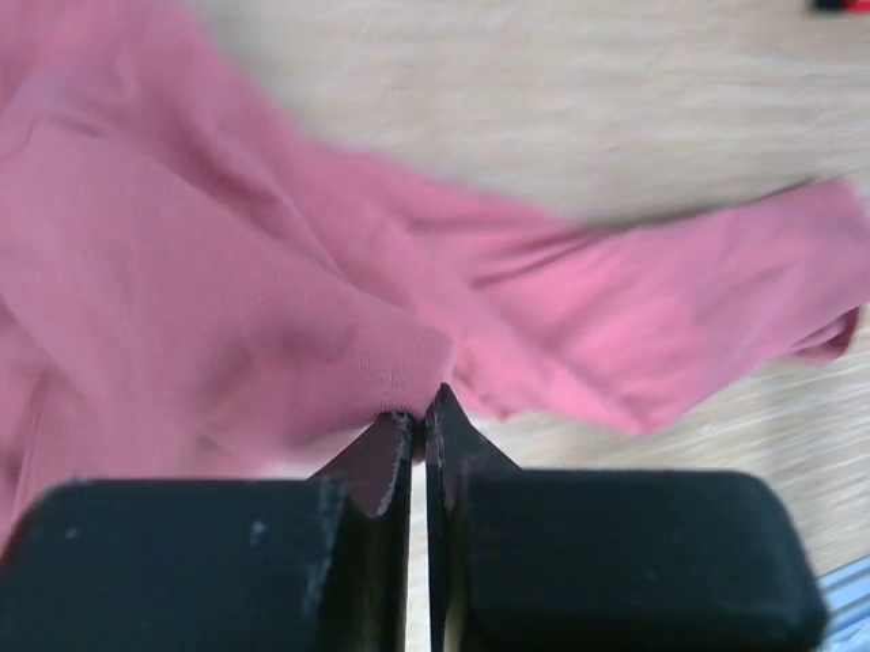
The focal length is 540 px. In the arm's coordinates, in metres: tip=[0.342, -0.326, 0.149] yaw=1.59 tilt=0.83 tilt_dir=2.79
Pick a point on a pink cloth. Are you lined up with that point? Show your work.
Pink cloth: pixel (231, 285)
Spot straight below the gripper: (330, 335)
Offset right in the image ≈ -0.047 m
Offset up in the image ≈ 0.028 m
Image right, in the arm's axes = (cos(yaw), sin(yaw)) = (cos(1.59), sin(1.59)) = (-0.019, 1.000)
Image up, in the arm's axes = (-sin(yaw), cos(yaw)) = (-1.000, -0.019)
Move = offset right · image right + offset up · image up = -0.047 · (-0.019, 1.000) + 0.028 · (-1.000, -0.019) = (-0.027, -0.048) m
Target = tip + move = (0.342, -0.326) + (-0.027, -0.048) = (0.315, -0.374) m
Length of the move = √((-0.027)² + (-0.048)²) = 0.055 m
Lined up (within 0.02 m)? 0.055 ≥ 0.02, so no
